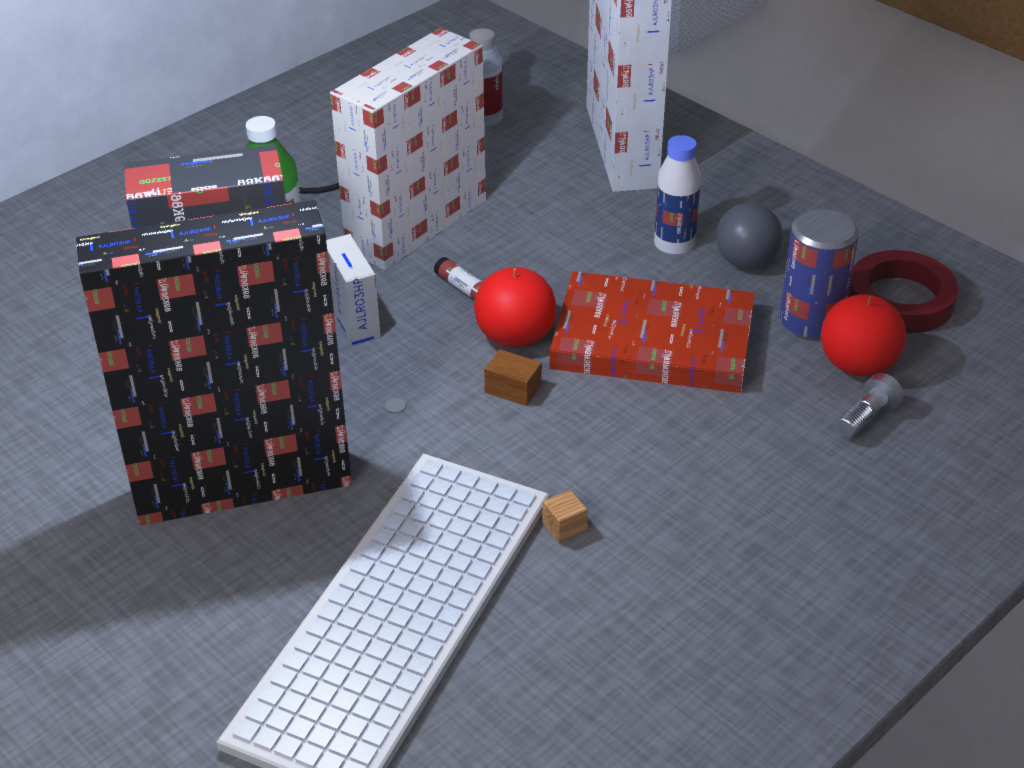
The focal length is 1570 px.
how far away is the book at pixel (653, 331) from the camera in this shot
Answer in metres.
1.59 metres

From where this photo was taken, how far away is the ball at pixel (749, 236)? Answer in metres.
1.66 metres

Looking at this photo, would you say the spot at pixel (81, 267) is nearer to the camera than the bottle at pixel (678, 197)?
Yes

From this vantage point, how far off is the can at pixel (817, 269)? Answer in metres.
1.55 metres

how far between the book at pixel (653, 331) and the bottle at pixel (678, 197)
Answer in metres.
0.17 metres

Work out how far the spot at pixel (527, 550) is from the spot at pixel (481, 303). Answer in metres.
0.29 metres

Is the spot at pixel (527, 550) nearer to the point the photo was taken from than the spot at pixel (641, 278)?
Yes

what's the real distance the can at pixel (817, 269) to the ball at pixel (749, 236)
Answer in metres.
0.12 metres

